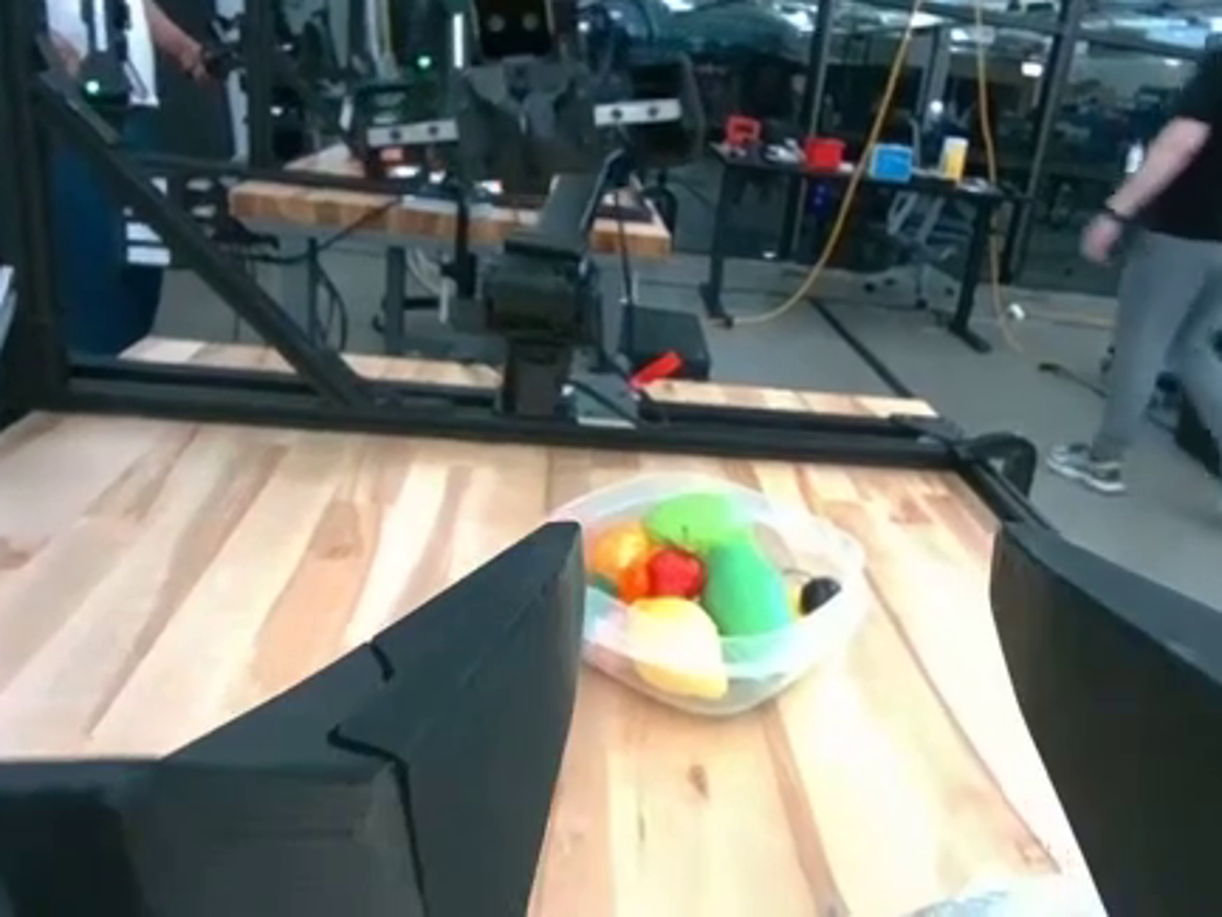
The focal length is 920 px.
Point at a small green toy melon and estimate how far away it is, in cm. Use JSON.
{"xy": [746, 602], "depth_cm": 46.2}
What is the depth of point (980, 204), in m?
4.407
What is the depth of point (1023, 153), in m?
4.693
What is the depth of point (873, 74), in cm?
449.5
